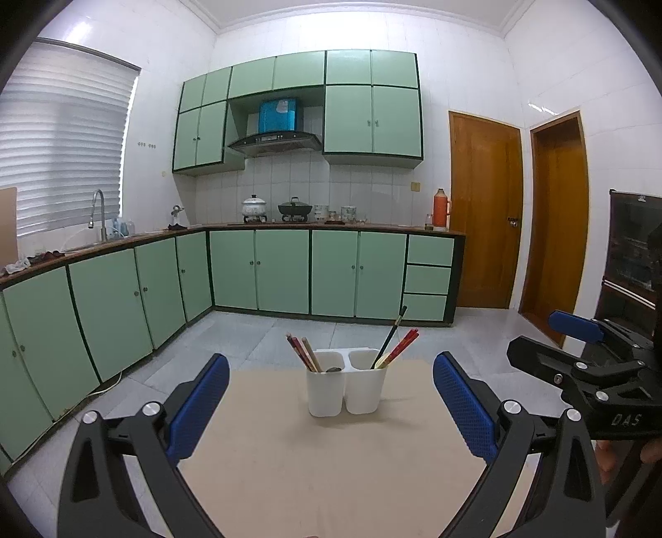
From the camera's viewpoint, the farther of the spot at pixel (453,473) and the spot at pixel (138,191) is the spot at pixel (138,191).
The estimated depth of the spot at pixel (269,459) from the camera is 0.34 metres.
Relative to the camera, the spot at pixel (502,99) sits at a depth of 1.71 metres.
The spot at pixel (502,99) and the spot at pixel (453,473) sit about 3.16 metres from each other.
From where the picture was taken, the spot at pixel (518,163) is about 1.90 metres away.
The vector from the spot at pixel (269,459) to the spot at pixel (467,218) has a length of 2.50 metres.
